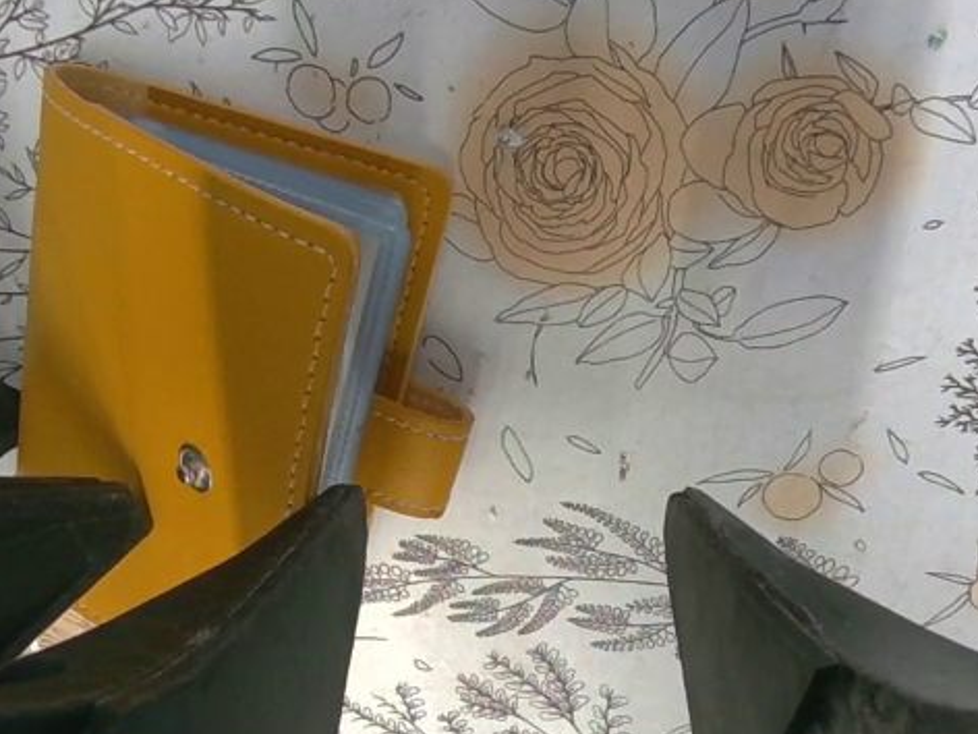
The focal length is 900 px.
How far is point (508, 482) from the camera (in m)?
0.18
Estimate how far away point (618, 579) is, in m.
0.19
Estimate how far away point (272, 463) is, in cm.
14.0
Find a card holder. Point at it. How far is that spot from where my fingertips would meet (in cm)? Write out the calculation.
Where the fingertips would meet: at (513, 508), depth ≈ 14.9 cm
Card holder: at (237, 237), depth ≈ 12.7 cm
Forward = object depth − fingertip depth = 12.7 − 14.9 = -2.2 cm
Right of the fingertips ≈ -3.9 cm
Down from the fingertips ≈ -4.1 cm
Distance = √(forward² + right² + down²) = √((-2.2)² + (-3.9)² + (-4.1)²) = 6.1 cm
